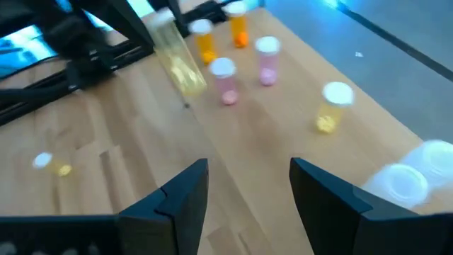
TCP correction for the pale yellow bottle at x=337, y=91 ... Right by 90 mm and up by 11 mm.
required fingertip move to reach the pink bottle at x=266, y=43 ... Right by 30 mm, up by 53 mm and forward by 186 mm.
TCP to the pale yellow bottle at x=337, y=91 along tool axis ... 119 mm.
